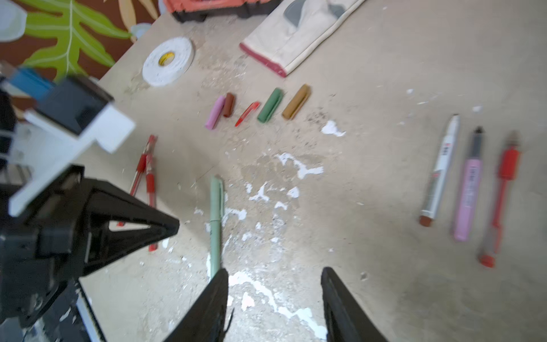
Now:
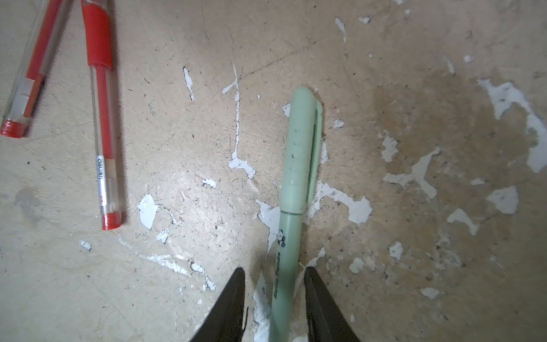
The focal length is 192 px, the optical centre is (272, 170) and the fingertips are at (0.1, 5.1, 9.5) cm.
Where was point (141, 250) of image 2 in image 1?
[162, 258]
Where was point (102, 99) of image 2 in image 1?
[150, 203]
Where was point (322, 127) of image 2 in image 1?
[223, 188]
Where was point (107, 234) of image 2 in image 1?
[150, 256]
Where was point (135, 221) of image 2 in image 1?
[160, 246]
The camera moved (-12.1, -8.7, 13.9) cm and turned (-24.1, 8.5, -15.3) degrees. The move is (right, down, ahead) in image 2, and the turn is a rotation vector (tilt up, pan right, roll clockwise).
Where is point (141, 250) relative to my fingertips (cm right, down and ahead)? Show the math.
In image 1: (162, 258)
Lens distortion: small
With the camera's turn undone = (162, 258) rotated by (24.1, -8.5, 15.3) degrees = (120, 141)
Disparity in y = 141 - 250 = -109 px
Pixels from centre = 141 - 170 = -29 px
Depth = (focal length * move down - pixels from centre * move ahead) / disparity = (192 * (-8.7) - (-29) * 13.9) / (-109) = (-1670.4 - (-403.1)) / (-109) = -1267.3 / (-109) = 11.6 cm
Right of the camera ≈ -7.9 cm
Down from the camera ≈ 4.5 cm
From the fingertips = (right, down, depth) - fingertips = (-7.9, 4.5, 11.6) - (0.1, 5.1, 9.5) = (-8.0, -0.6, 2.1) cm
Between the fingers? no
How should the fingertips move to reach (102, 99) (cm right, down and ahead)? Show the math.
In image 1: (150, 203)
Lens distortion: small, but non-square pixels can throw off triangulation
Depth ≈ 10.3 cm
Right of the camera ≈ -9.1 cm
Down from the camera ≈ -3.5 cm
From the fingertips = (right, down, depth) - fingertips = (-9.1, -3.5, 10.3) - (0.1, 5.1, 9.5) = (-9.2, -8.6, 0.8) cm
Between the fingers? no
